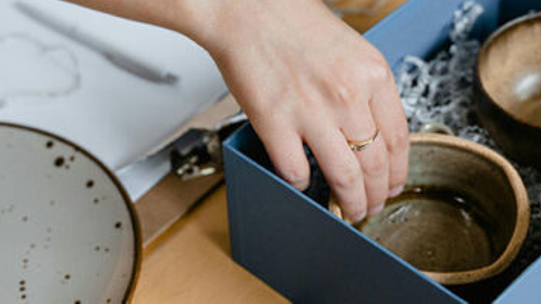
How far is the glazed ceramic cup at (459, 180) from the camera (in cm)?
70.1
